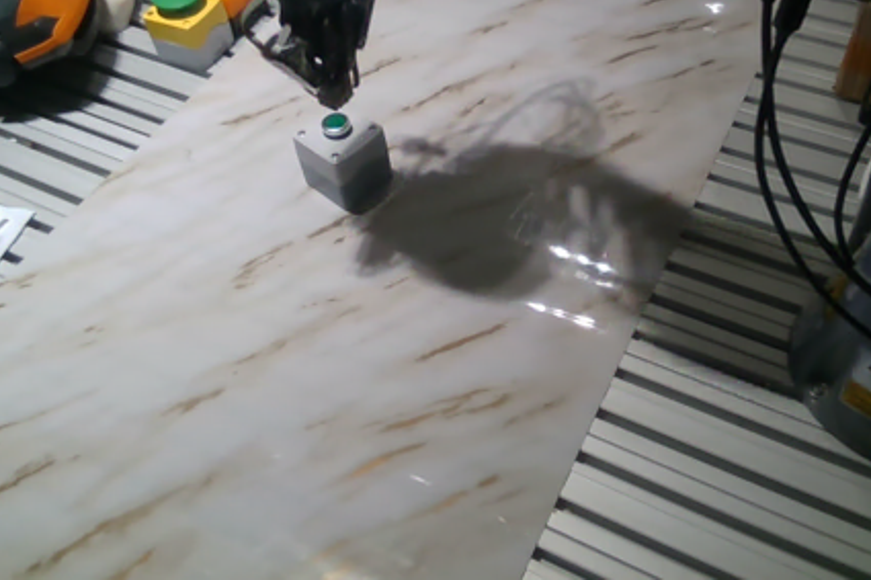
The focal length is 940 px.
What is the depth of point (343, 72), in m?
0.866
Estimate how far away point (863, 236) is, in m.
0.724
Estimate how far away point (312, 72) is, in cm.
82.0
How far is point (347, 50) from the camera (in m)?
0.853
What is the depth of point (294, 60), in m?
0.792
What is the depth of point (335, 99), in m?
0.870
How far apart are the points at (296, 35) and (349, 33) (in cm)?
6.1
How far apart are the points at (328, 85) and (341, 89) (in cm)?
2.7
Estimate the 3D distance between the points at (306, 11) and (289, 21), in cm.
1.7
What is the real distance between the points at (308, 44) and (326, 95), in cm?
6.6
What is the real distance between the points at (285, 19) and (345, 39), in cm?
6.3
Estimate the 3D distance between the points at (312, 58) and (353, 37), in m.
0.041
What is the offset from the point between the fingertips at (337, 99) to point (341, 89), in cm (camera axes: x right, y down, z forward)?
0.5, -0.9, -0.6
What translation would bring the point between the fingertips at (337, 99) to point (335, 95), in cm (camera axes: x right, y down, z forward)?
0.2, -0.1, -2.3
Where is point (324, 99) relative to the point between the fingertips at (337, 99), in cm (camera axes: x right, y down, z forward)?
-0.7, 0.3, -2.3
